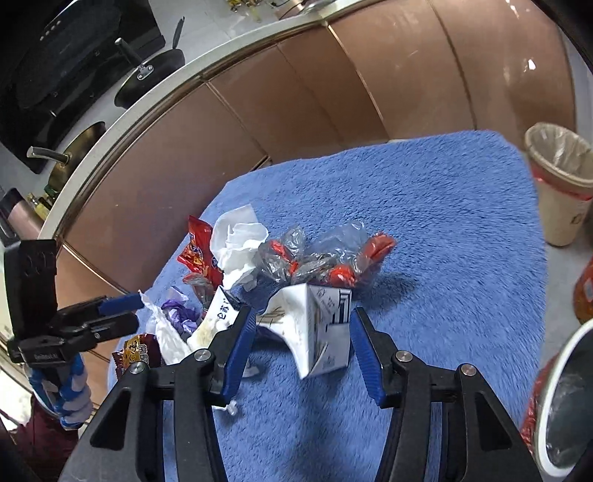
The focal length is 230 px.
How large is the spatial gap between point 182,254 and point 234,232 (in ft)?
0.43

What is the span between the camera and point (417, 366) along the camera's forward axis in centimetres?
6.6

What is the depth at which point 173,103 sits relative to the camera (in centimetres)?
42.8

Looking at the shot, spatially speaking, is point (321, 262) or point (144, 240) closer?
point (321, 262)

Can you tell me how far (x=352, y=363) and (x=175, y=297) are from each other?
0.23m

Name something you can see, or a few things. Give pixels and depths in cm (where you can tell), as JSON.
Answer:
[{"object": "beige lined bin", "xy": [560, 185]}, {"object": "torn white carton", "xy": [315, 326], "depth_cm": 11.6}, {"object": "white-rimmed bin", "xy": [563, 408]}, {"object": "white napkin", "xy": [239, 241], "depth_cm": 20.4}]

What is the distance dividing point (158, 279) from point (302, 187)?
14.67 inches

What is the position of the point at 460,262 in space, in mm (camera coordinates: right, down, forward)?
(104, 6, 124)

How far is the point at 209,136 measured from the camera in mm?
524

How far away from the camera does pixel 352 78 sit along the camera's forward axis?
29.00 inches

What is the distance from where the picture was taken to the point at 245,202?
1.238ft

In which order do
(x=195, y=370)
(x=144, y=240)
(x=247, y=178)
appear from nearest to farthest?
1. (x=195, y=370)
2. (x=247, y=178)
3. (x=144, y=240)

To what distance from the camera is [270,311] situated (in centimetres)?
13.8

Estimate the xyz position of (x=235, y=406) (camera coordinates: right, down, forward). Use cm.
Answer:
(-5.3, 12.4, 15.0)

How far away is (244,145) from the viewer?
23.23 inches

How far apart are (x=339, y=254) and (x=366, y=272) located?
0.138 ft

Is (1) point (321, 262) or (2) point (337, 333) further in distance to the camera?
(1) point (321, 262)

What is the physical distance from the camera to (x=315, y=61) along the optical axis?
619 mm
